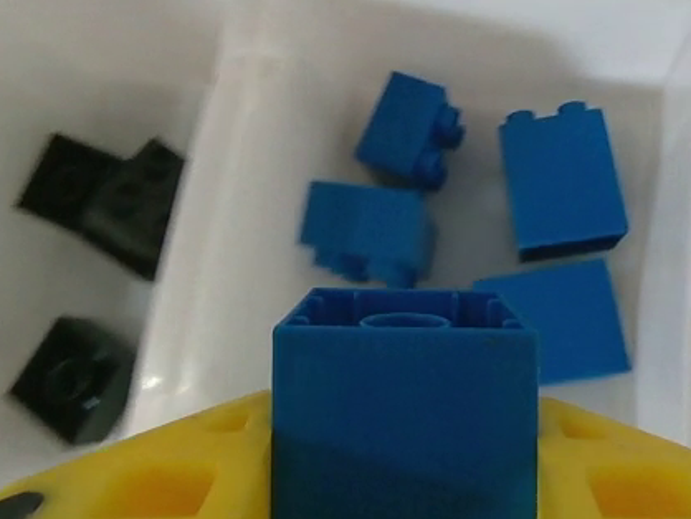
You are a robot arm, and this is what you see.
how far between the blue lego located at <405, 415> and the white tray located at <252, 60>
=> 12.0 centimeters
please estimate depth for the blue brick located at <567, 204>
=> 18.9 centimeters
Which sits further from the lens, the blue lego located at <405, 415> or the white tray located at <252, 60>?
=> the white tray
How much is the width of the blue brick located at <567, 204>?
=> 3.2 centimeters
